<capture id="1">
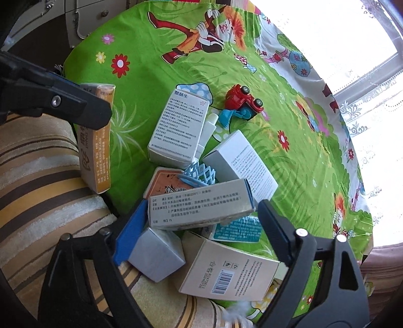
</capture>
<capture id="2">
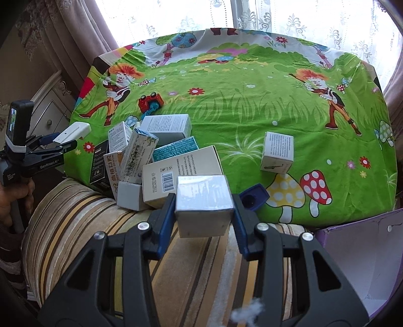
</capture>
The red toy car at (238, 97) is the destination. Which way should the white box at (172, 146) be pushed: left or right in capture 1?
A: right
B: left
A: right
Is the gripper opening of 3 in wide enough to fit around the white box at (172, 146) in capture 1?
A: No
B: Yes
B: Yes
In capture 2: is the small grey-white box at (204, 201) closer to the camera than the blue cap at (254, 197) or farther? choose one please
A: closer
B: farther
A: closer
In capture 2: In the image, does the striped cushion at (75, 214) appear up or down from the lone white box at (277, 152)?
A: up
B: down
B: down
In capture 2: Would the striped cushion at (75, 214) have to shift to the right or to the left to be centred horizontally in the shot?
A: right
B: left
A: right
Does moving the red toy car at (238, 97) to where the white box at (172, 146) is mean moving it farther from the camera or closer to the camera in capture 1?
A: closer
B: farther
A: closer
